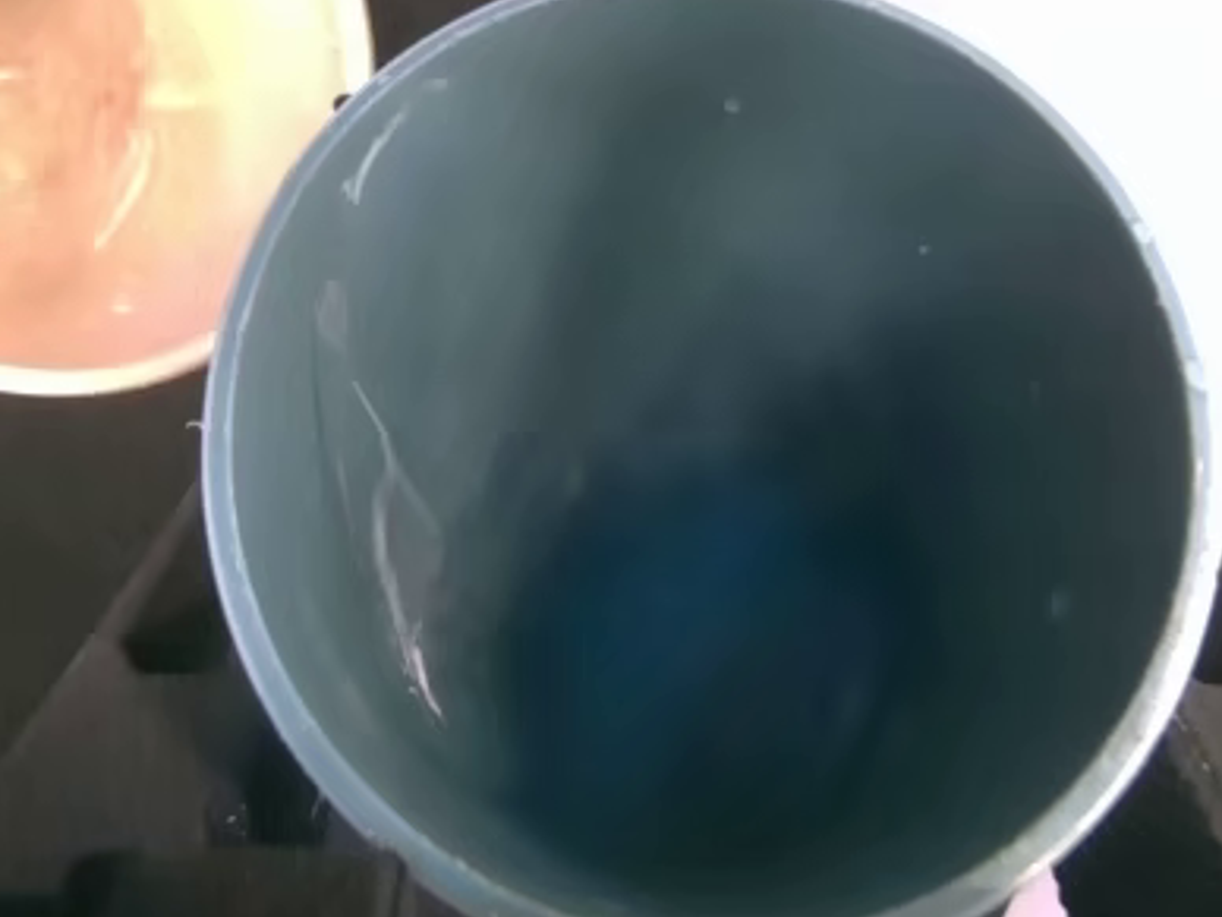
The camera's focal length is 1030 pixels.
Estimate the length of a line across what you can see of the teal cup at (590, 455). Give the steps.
True span: about 7.1 cm
Endpoints: (203, 455), (1207, 455)
Apparent span = 1207 - 203 = 1004 px
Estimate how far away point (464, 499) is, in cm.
11.9
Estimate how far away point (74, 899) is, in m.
0.065
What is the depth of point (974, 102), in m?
0.083
